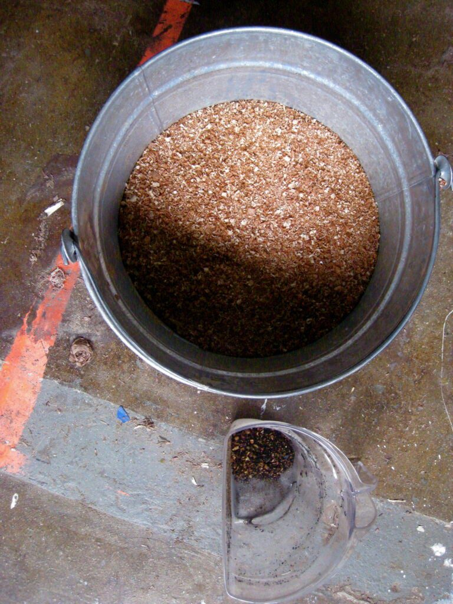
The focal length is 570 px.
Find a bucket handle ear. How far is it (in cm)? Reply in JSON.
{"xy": [69, 247], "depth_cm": 50.2}
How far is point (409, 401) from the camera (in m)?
0.715
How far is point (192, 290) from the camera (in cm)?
63.7
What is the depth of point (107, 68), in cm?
68.3
